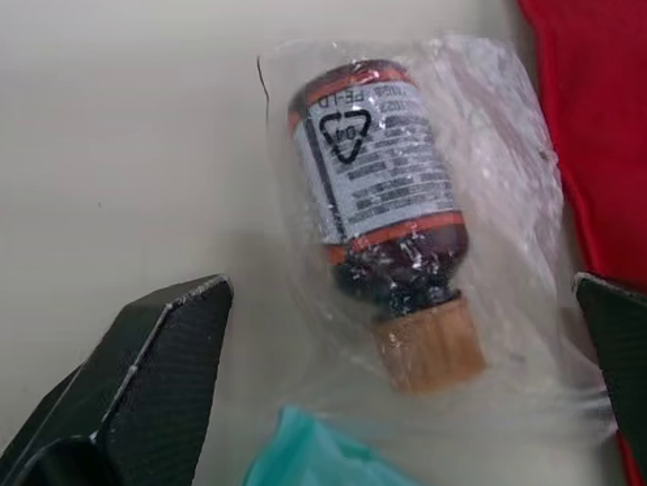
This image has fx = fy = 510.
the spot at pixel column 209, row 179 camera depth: 11.2 centimeters.
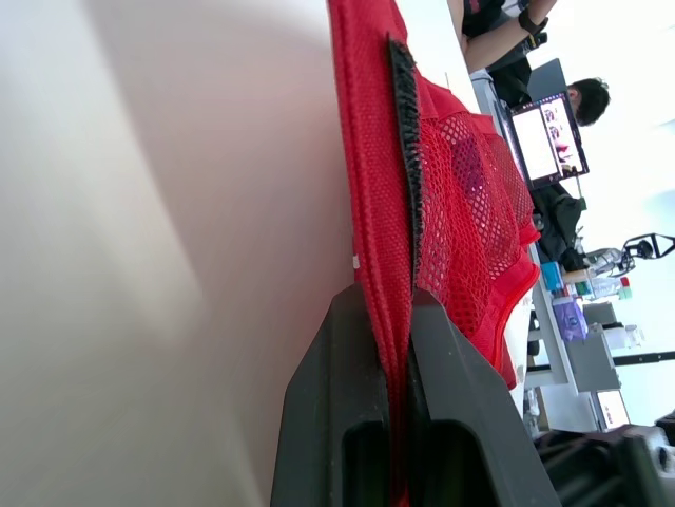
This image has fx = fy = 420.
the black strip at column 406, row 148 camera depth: 6.6 centimeters.
